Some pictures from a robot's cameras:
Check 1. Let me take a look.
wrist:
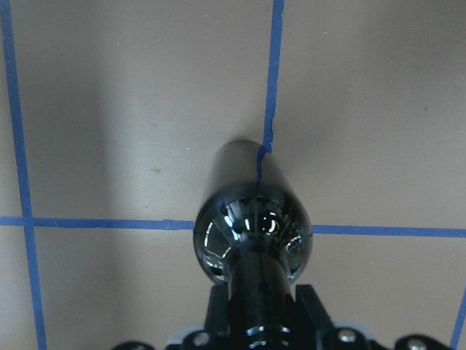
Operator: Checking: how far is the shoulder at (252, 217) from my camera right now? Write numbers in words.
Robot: Nineteen centimetres
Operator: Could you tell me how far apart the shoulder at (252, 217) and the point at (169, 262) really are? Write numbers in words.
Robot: Twenty-two centimetres
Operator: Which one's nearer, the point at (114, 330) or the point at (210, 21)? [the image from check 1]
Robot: The point at (210, 21)
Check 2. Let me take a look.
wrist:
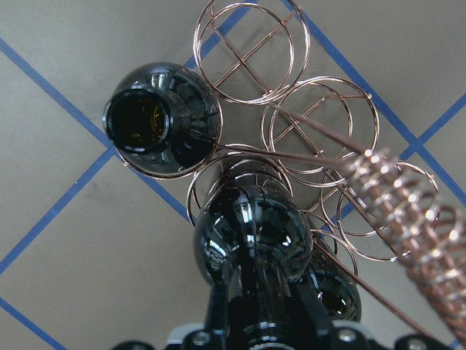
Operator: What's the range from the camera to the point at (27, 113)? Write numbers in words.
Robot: Thirty-nine centimetres
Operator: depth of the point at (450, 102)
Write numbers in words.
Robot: Thirty-nine centimetres
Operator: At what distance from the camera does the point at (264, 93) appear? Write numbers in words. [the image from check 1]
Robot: Thirty-four centimetres
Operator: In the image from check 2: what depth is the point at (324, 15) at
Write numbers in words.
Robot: Thirty-seven centimetres
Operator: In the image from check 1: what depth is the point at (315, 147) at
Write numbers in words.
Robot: Thirty-six centimetres
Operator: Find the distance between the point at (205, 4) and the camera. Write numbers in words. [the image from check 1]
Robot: Thirty-two centimetres
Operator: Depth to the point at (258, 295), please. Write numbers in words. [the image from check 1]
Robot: Fifteen centimetres
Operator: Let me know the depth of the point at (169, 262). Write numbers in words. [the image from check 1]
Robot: Thirty-nine centimetres
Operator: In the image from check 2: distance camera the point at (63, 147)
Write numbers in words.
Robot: Thirty-nine centimetres
